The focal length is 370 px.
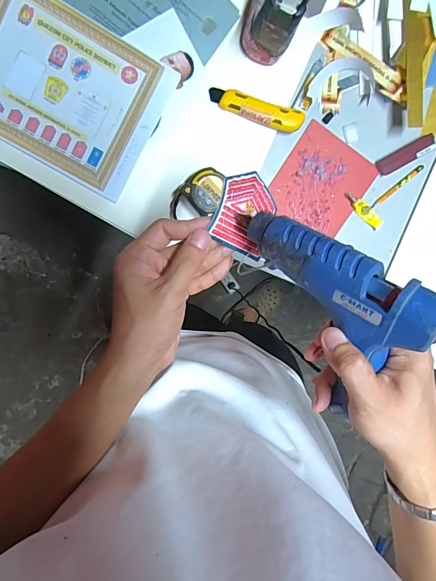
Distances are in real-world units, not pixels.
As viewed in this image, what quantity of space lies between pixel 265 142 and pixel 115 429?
0.475m

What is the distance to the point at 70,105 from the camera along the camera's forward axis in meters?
0.538

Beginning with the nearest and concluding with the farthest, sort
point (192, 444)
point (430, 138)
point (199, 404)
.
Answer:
point (192, 444)
point (199, 404)
point (430, 138)

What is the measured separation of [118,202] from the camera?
563 millimetres

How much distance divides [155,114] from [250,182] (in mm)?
314

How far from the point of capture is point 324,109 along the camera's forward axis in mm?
578

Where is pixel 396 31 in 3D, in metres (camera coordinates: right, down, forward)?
(0.265, -0.386, 0.544)

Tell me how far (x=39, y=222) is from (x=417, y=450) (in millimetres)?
1259

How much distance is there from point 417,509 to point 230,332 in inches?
11.72

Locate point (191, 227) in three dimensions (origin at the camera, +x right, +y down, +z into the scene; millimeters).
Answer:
(-22, -51, 296)

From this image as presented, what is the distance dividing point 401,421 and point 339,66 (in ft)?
1.791

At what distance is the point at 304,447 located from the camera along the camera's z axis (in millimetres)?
357

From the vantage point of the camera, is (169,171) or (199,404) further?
(169,171)

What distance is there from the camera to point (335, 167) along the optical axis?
1.939 feet

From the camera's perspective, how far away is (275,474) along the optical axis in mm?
274

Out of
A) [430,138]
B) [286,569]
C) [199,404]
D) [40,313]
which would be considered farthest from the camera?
[40,313]

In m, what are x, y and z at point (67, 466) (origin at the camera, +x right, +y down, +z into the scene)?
(-0.117, 0.136, 0.283)

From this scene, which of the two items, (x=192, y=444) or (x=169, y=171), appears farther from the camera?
(x=169, y=171)

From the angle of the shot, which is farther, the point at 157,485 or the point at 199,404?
the point at 199,404

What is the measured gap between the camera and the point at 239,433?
31.9 cm

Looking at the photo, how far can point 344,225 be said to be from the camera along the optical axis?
23.81 inches

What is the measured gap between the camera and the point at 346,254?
0.787 feet

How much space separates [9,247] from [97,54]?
2.978ft
